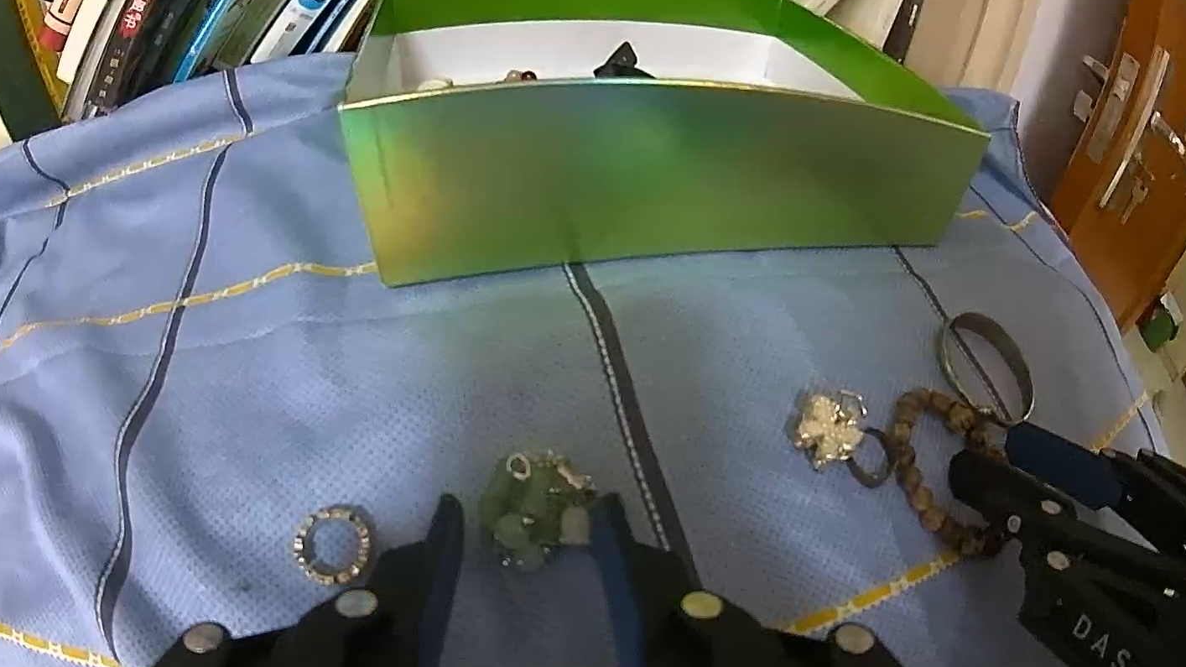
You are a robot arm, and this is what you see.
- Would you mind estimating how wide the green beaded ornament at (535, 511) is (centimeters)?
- 2.3 cm.
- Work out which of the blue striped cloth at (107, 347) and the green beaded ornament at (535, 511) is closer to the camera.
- The green beaded ornament.
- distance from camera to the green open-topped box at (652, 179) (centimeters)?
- 16.1 cm.
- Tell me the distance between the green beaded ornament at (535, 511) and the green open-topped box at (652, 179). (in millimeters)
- 113 mm.
